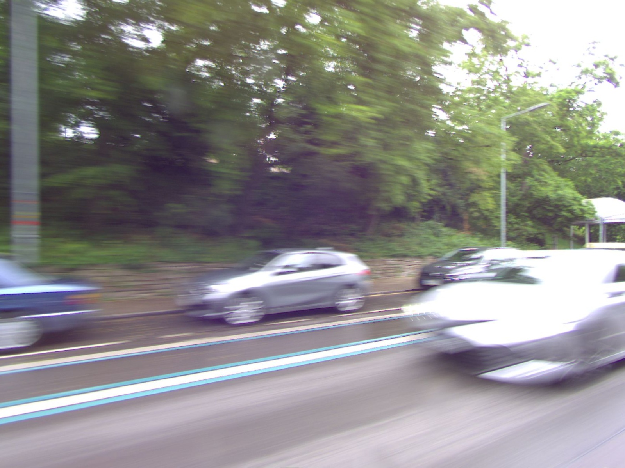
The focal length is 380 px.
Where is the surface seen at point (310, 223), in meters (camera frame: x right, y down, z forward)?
(-0.10, -0.47, 17.47)

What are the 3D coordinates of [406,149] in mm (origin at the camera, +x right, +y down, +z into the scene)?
(2618, -2279, 10934)

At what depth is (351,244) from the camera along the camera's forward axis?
16.6 metres

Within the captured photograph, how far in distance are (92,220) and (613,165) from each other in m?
33.9

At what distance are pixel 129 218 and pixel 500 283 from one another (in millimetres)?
11676

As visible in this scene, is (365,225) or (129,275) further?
(365,225)

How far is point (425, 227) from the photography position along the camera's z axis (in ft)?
72.2

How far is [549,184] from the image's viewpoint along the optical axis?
26.2 meters

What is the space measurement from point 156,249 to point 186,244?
3.68 feet

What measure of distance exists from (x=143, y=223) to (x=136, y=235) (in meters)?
3.18

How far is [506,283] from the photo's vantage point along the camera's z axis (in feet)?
17.8

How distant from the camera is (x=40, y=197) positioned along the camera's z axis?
12607 millimetres

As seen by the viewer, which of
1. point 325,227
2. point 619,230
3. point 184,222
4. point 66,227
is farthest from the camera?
point 619,230

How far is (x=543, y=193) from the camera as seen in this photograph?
85.9ft

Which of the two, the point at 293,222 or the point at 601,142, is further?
the point at 601,142

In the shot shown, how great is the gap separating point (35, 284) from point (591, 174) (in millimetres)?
41275

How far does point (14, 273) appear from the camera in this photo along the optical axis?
18.1ft

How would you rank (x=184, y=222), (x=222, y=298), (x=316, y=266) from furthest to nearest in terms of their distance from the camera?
(x=184, y=222), (x=316, y=266), (x=222, y=298)

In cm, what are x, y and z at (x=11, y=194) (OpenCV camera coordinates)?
(-939, -118, 1156)

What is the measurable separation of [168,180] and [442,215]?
17789mm

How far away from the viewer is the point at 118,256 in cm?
981

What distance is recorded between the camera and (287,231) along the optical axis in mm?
15809

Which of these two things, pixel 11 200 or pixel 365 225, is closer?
pixel 11 200
